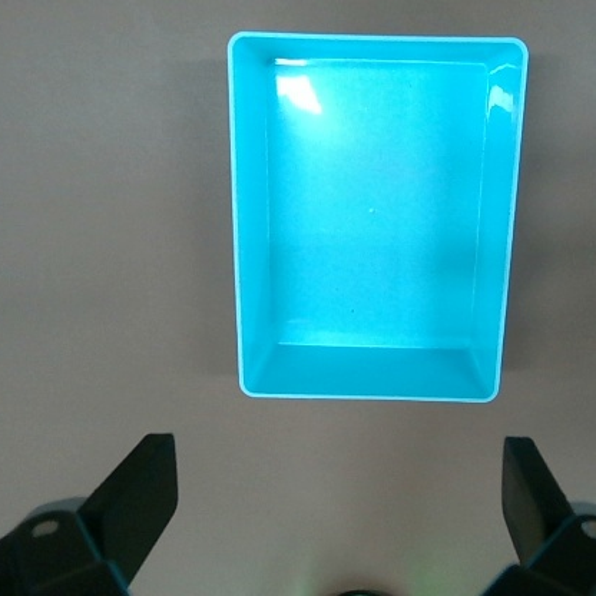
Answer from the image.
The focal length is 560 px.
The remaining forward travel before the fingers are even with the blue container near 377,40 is 31 cm.
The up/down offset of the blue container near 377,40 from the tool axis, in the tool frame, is 21 cm up.
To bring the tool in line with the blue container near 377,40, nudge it right.
